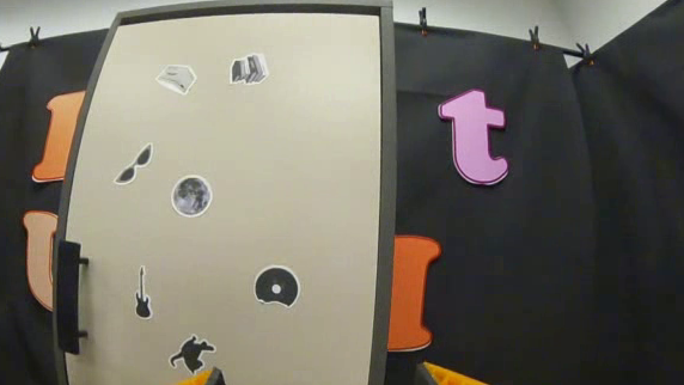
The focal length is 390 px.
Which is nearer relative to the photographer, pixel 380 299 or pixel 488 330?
pixel 380 299

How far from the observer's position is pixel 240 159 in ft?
1.283

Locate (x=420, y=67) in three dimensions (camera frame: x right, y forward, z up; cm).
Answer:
(17.3, 77.9, 30.6)

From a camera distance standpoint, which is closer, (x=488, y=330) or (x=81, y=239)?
(x=81, y=239)

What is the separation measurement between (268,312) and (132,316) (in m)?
0.156

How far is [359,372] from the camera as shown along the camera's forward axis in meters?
0.343

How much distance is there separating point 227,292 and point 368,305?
0.464 feet

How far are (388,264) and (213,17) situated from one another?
1.353ft

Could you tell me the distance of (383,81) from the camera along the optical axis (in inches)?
16.35

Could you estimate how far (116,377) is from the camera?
334 mm

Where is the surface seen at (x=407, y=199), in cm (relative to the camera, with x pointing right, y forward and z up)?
(12.5, 72.1, -1.4)

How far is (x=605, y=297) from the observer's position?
0.620m

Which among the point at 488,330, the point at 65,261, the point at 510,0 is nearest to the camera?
the point at 65,261

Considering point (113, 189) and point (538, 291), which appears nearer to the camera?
point (113, 189)

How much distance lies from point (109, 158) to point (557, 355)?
0.921 metres

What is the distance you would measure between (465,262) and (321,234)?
1.449ft

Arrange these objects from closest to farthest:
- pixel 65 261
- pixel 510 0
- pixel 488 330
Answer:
pixel 65 261
pixel 488 330
pixel 510 0

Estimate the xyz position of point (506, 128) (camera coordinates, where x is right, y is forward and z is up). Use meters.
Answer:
(0.362, 0.775, 0.159)

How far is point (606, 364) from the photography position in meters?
0.553

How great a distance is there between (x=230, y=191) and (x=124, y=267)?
0.505ft

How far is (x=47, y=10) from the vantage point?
43.08 inches

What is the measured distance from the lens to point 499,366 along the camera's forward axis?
0.678 m

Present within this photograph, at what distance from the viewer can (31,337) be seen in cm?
62.5
